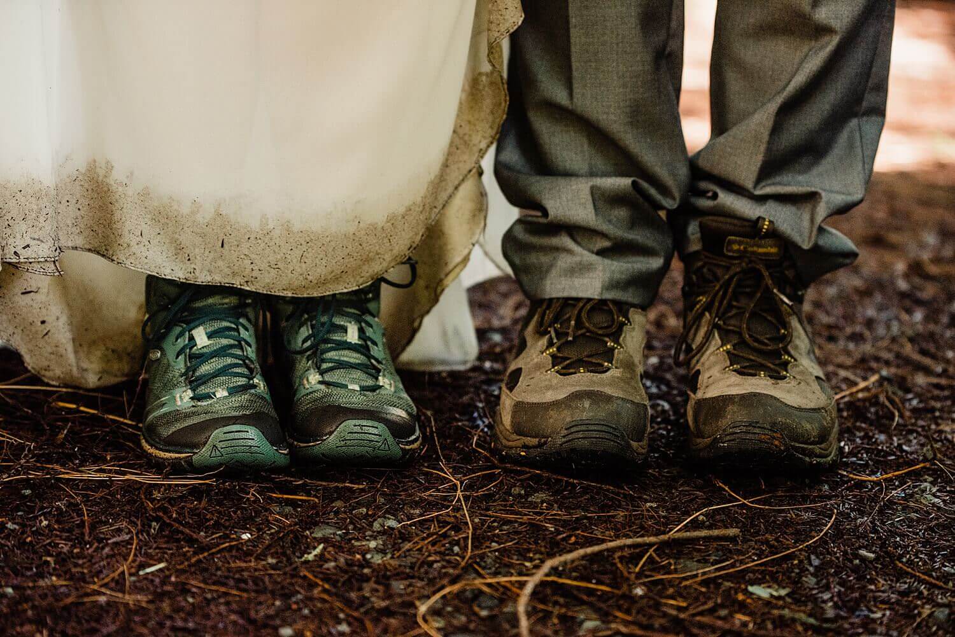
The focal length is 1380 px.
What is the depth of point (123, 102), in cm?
102.7
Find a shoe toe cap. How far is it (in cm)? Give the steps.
Position in the image: (762, 419)
Edges: (691, 413), (834, 425)
Apparent span = √((834 − 691)² + (425 − 413)²) = 144 px
True span ≈ 11.0 cm
Depth = focal length × true span / apparent span = 1380 × 11.0 / 144 = 105.4 cm
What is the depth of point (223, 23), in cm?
101.0
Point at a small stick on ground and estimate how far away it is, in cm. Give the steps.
Position in the image: (885, 475)
Edges: (840, 473), (930, 463)
Apparent span = √((930 − 840)² + (473 − 463)²) = 91 px
True span ≈ 7.1 cm
Depth = focal length × true span / apparent span = 1380 × 7.1 / 91 = 107.7 cm
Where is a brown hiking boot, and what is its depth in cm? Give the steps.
Position in the image: (750, 354)
Edges: (722, 217), (775, 467)
Apparent span = √((775 − 722)² + (467 − 217)²) = 256 px
True span ≈ 20.6 cm
Depth = focal length × true span / apparent span = 1380 × 20.6 / 256 = 111.0 cm
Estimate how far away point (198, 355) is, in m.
1.074
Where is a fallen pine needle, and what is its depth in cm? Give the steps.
Position in the image: (770, 557)
Edges: (684, 583), (834, 520)
Apparent span = √((834 − 684)² + (583 − 520)²) = 163 px
True span ≈ 11.2 cm
Depth = focal length × true span / apparent span = 1380 × 11.2 / 163 = 94.8 cm
